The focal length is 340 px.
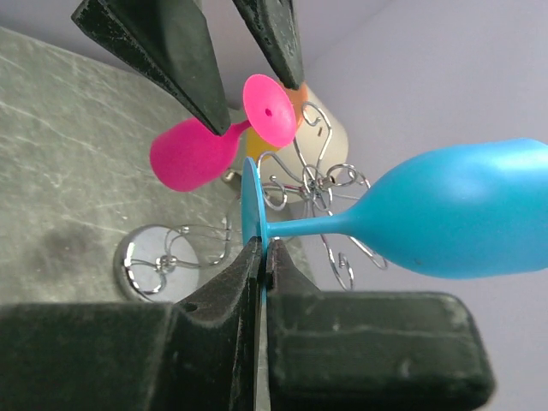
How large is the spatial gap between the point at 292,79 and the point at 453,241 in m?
0.111

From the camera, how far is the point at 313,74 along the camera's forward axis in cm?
90.3

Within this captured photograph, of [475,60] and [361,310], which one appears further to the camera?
[475,60]

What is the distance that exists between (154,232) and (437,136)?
1.958 ft

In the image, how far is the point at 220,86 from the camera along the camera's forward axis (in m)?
0.169

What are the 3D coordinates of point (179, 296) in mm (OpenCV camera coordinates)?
(-161, 149, 534)

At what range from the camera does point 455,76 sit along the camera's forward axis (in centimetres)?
69.4

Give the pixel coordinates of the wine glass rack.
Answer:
(154, 257)

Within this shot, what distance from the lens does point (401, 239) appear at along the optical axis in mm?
176

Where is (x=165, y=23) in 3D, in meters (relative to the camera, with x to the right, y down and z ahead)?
(-0.049, -0.077, 0.144)

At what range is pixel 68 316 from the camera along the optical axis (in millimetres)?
34

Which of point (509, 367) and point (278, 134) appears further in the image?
point (509, 367)

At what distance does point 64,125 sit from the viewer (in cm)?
52.1

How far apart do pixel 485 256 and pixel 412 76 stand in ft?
2.239

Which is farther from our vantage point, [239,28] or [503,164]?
[239,28]

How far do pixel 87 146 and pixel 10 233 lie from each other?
18.3 cm

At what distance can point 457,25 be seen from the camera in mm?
692

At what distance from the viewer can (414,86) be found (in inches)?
29.28
